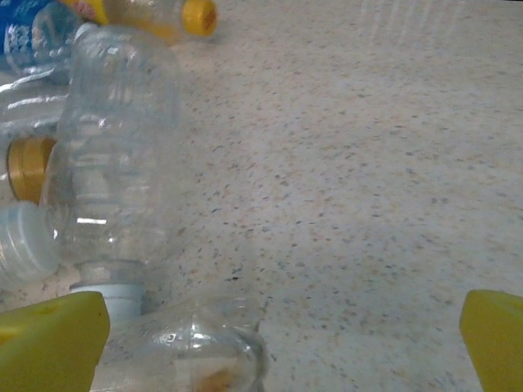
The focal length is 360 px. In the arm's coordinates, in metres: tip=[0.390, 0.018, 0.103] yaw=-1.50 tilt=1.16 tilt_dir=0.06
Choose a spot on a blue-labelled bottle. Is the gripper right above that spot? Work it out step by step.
Blue-labelled bottle: at (21, 31)
Going straight down, the gripper lands at: (280, 380)
Gap right in the image: about -0.180 m
Gap up in the image: about 0.202 m
Image right, in the arm's axes = (cos(yaw), sin(yaw)) = (cos(-1.50), sin(-1.50)) = (0.071, -0.997)
Image up, in the arm's axes = (-sin(yaw), cos(yaw)) = (0.997, 0.071)
Move = gap right * image right + gap up * image up = -0.180 * (0.071, -0.997) + 0.202 * (0.997, 0.071) = (0.189, 0.194) m
New position = tip + move = (0.390, 0.018) + (0.189, 0.194) = (0.579, 0.212) m
Length of the move = sqrt(0.189^2 + 0.194^2) = 0.271 m
Lined up (within 0.02 m)? 0.271 >= 0.02, so no
